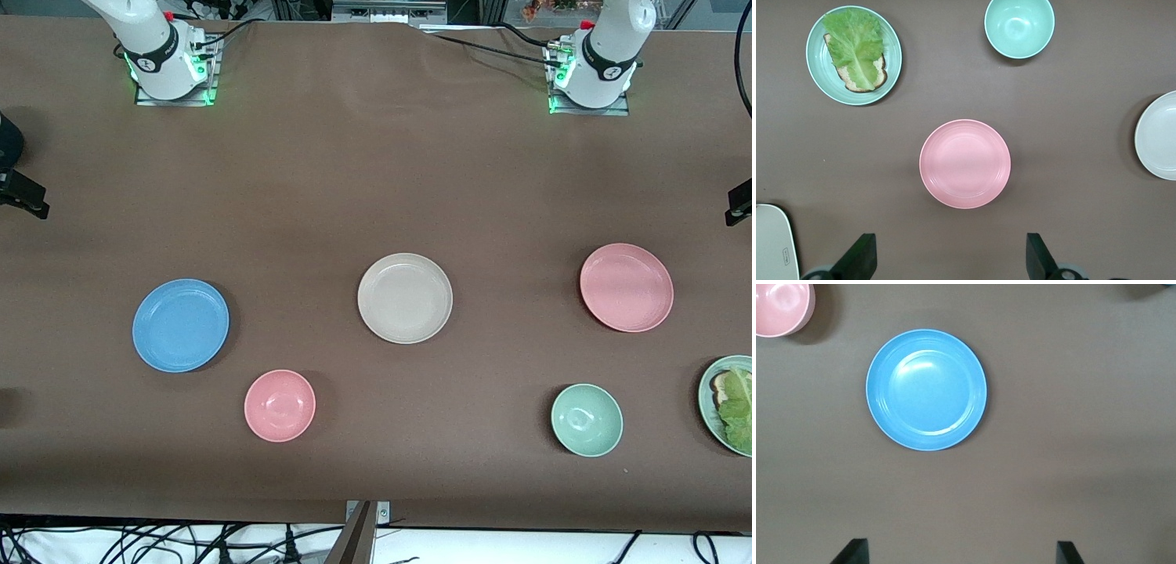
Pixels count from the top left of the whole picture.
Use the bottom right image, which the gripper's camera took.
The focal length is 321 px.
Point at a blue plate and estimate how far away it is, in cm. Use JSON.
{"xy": [927, 391], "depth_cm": 54.2}
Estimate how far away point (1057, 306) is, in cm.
52.2
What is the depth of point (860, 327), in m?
0.53
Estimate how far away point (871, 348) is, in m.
0.54
